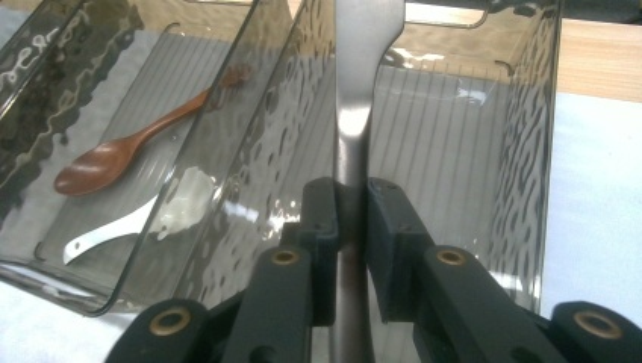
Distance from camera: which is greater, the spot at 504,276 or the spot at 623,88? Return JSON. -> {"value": "spot at 623,88"}
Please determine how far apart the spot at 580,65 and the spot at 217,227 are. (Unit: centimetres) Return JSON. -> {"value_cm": 28.7}
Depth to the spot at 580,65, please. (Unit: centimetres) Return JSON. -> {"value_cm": 24.8}
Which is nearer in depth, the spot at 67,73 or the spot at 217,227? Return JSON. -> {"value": "spot at 217,227"}
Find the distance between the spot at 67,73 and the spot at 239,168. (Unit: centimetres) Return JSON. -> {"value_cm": 20.4}
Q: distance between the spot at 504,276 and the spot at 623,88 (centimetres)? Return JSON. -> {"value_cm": 18.4}
